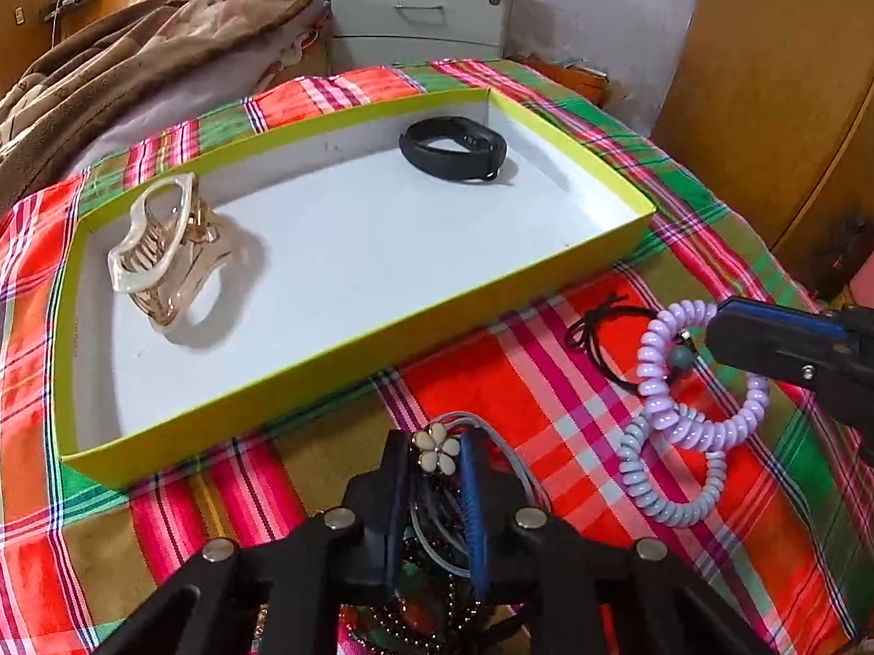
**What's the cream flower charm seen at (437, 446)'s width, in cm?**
Close to 1.2 cm.

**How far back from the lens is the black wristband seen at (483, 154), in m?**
The camera is 0.211 m from the black wristband seen at (483, 154).

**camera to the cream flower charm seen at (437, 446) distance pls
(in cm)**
Approximately 11.7 cm.

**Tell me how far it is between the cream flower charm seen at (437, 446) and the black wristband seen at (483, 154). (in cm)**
About 17.0 cm.

